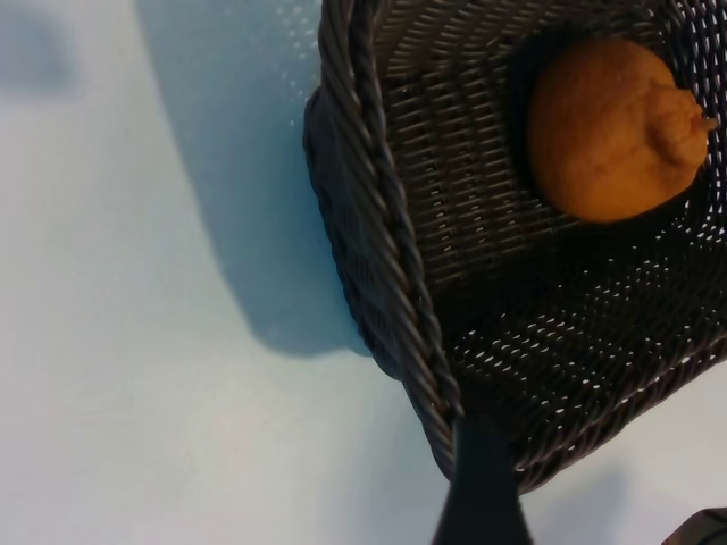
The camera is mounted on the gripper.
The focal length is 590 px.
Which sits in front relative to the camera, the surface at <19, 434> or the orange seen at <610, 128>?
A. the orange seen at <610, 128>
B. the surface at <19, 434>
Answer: B
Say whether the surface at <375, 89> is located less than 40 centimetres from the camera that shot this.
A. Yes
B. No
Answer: A
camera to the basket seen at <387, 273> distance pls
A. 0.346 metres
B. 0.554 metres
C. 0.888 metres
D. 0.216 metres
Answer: D
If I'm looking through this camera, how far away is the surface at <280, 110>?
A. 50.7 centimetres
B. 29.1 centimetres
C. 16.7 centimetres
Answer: B
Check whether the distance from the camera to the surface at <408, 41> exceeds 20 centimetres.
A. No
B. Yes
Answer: B
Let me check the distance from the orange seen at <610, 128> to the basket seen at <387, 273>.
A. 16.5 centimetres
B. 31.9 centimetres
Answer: A
